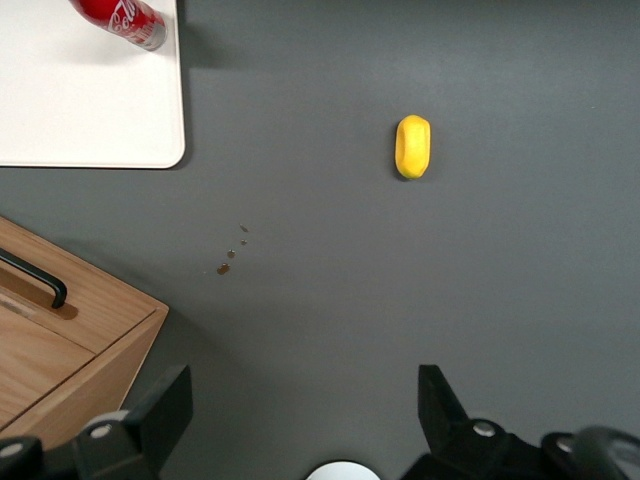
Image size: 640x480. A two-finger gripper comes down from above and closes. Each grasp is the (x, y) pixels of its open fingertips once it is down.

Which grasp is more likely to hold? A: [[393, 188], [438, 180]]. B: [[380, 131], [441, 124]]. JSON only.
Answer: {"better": "B", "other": "slips"}

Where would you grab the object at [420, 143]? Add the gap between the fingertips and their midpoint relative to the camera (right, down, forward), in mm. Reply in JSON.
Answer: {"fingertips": [[388, 148], [433, 147]], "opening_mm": 61, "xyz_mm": [117, -126, 523]}

